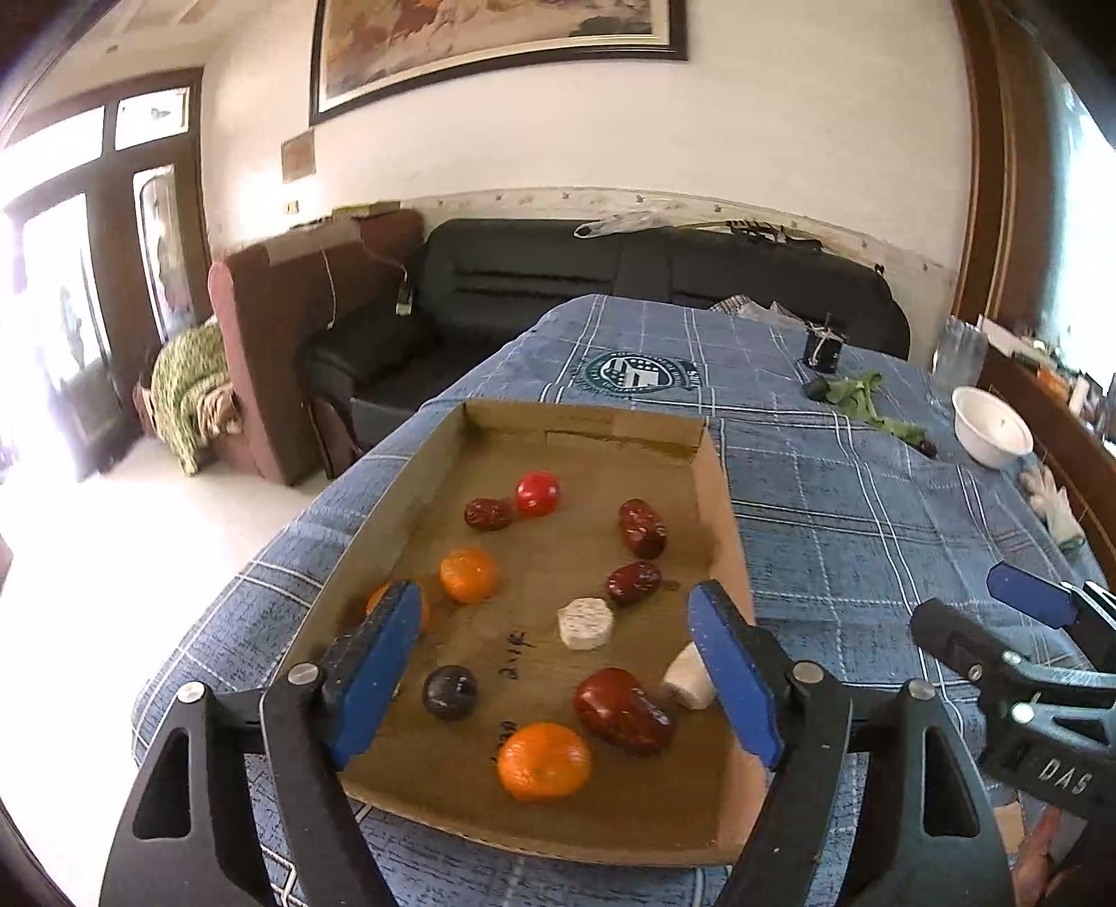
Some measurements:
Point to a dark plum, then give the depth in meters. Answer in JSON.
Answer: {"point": [450, 691], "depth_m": 0.165}
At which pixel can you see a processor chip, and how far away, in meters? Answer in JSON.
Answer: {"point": null, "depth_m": null}
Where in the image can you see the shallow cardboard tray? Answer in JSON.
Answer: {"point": [722, 531]}
